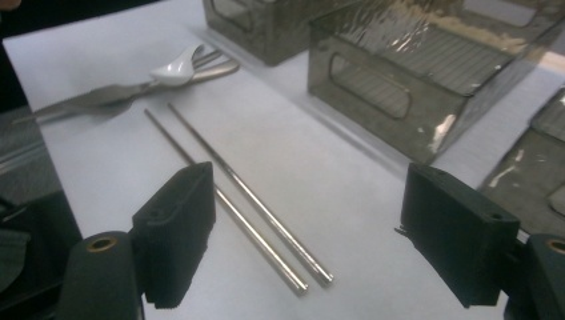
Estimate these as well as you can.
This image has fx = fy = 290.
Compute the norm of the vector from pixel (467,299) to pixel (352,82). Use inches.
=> ~11.2 inches
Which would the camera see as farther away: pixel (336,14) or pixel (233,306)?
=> I'd go with pixel (336,14).
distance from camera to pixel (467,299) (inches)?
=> Roughly 2.8 inches from the viewpoint.
